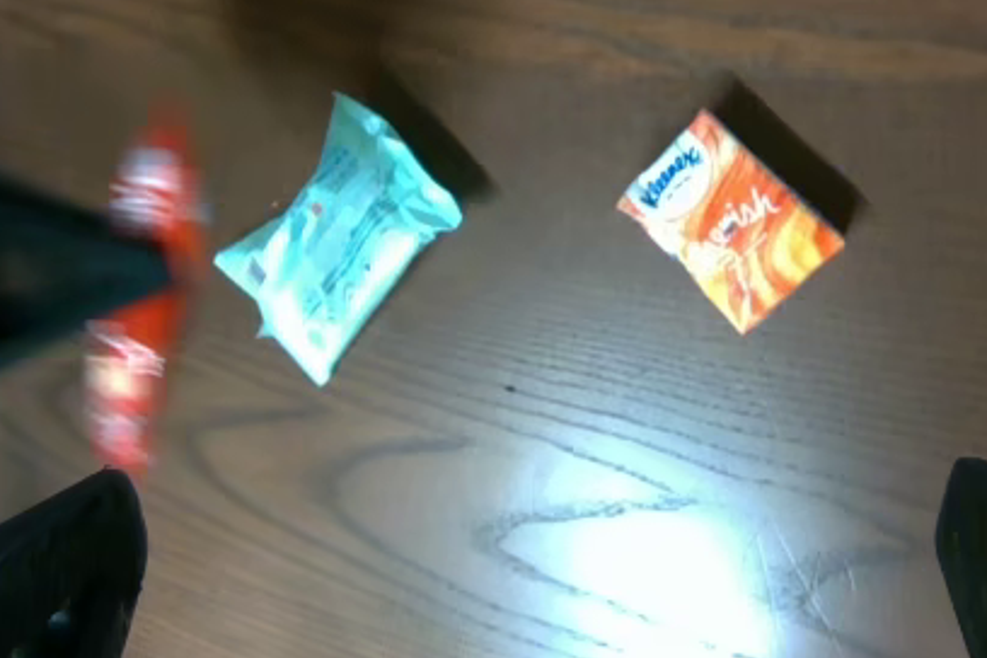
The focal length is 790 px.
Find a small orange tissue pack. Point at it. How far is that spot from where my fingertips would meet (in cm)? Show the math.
Where the fingertips would meet: pixel (525, 536), depth: about 9.5 cm
Small orange tissue pack: pixel (724, 216), depth: about 29.4 cm
Ahead = object depth - fingertip depth = 29.4 - 9.5 = 19.9 cm
Right of the fingertips: about 7.4 cm
Down from the fingertips: about -4.7 cm
Total distance = sqrt(ahead^2 + right^2 + down^2) = sqrt(19.9^2 + 7.4^2 + (-4.7)^2) = 21.7 cm
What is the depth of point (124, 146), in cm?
44.9
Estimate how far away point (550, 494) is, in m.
0.365
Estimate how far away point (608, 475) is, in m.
0.354
